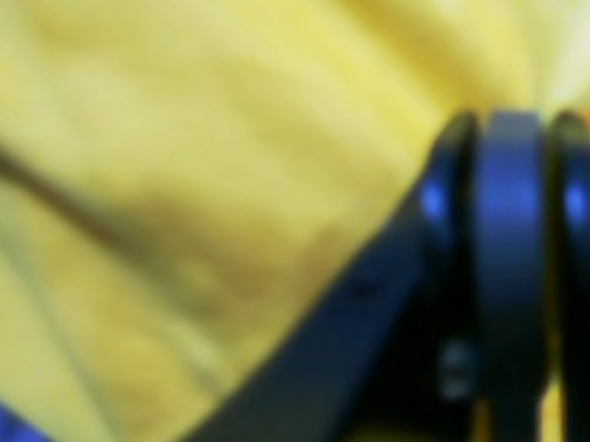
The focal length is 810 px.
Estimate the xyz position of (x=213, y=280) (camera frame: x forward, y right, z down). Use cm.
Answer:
(16.9, -1.4, 1.2)

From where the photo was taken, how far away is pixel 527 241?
91 mm

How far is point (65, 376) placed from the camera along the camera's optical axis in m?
0.191

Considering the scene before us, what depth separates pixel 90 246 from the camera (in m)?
0.182

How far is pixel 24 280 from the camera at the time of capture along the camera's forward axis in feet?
0.632

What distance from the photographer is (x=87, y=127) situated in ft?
0.568

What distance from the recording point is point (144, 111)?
0.168 metres

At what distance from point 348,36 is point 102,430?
0.325 feet

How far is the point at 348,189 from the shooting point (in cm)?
14.7

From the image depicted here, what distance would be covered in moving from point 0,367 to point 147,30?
80 mm

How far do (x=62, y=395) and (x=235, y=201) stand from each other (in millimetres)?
63

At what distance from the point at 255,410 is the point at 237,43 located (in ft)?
0.320

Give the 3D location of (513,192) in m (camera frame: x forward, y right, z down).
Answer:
(0.092, 0.025, -0.003)

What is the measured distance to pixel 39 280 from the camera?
7.43 inches

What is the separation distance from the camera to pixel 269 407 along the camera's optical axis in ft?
0.236

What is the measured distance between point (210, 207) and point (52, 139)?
3.5cm

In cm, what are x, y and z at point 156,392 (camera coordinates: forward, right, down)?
(18.2, -2.6, 3.5)

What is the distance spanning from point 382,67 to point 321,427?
0.090 meters
